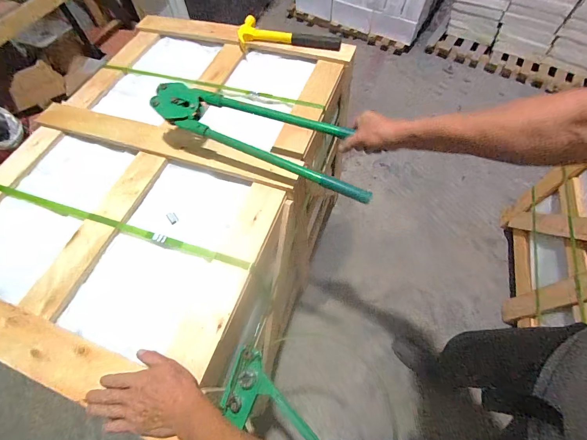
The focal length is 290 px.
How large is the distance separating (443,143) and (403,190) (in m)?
1.19

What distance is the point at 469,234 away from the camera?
1517 mm

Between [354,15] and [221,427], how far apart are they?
102.88 inches

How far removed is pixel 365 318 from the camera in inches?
50.26

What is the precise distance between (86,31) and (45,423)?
2354 mm

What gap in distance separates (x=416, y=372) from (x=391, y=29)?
2.32 m

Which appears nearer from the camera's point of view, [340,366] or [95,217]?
[95,217]

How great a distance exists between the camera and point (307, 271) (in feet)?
4.49

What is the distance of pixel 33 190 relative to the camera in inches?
29.42

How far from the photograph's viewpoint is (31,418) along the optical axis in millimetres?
1206

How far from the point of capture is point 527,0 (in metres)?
1.96

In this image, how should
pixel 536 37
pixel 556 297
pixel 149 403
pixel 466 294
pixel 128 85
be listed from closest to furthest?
pixel 149 403 → pixel 128 85 → pixel 556 297 → pixel 466 294 → pixel 536 37

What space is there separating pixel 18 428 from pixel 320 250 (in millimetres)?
1447

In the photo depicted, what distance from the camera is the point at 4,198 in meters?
0.71

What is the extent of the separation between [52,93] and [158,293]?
1796 mm

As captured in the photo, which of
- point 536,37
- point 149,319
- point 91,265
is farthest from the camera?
point 536,37

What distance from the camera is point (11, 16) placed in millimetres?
1555

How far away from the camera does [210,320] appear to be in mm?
519

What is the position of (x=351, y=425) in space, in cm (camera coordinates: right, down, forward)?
(21.6, 76.3, 108.6)

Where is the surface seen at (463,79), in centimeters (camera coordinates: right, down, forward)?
(125.9, -104.1, 217.1)

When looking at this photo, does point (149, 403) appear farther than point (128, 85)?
No

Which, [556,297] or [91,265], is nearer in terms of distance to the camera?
[91,265]

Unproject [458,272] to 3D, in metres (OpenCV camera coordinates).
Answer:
(0.803, 0.257, 1.423)
